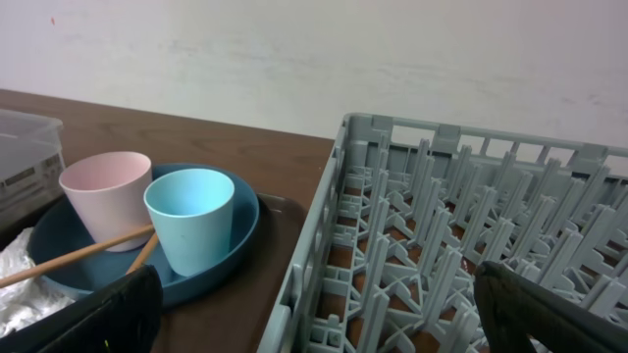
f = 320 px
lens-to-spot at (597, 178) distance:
40.6cm.
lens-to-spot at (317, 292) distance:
26.9cm.
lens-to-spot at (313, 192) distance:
45.4cm.
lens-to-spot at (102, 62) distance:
65.3cm.
